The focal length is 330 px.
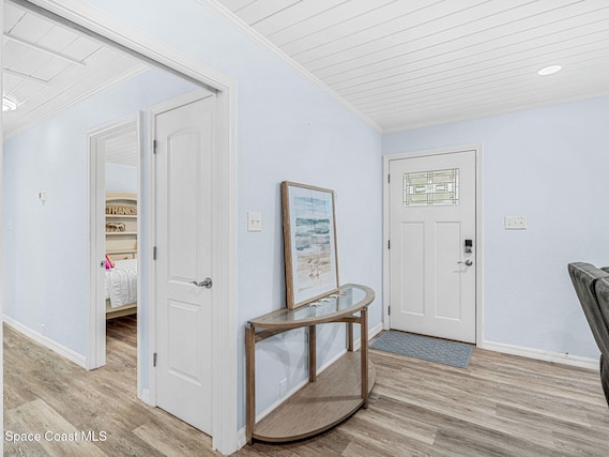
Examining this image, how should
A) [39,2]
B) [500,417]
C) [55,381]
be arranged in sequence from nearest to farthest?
[39,2], [500,417], [55,381]

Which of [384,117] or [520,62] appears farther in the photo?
[384,117]

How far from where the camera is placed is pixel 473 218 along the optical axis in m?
3.35

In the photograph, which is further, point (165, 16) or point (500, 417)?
point (500, 417)

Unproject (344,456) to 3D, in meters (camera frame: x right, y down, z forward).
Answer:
(0.21, 1.22, 1.76)

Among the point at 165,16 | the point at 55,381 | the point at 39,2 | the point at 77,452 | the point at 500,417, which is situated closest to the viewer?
the point at 39,2

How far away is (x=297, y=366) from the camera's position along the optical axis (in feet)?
7.74

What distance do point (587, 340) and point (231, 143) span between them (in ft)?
11.0

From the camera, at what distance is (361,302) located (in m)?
2.28

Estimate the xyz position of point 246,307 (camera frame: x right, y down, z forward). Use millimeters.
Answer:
(-340, 466, 1926)

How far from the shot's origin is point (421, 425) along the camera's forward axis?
2035 millimetres

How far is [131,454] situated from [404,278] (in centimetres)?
295

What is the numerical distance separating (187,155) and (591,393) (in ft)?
10.9

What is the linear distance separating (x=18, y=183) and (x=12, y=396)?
2495mm

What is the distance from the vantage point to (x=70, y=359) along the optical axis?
2.96m

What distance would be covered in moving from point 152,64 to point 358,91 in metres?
1.84

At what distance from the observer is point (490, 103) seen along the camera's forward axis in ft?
10.0

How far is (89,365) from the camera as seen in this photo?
276 cm

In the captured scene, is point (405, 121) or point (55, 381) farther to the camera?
point (405, 121)

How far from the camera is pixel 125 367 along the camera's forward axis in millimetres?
2826

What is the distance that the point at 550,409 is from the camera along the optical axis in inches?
87.2

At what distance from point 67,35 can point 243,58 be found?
1.08 meters

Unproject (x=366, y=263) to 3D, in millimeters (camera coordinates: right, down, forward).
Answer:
(662, 376, 3491)
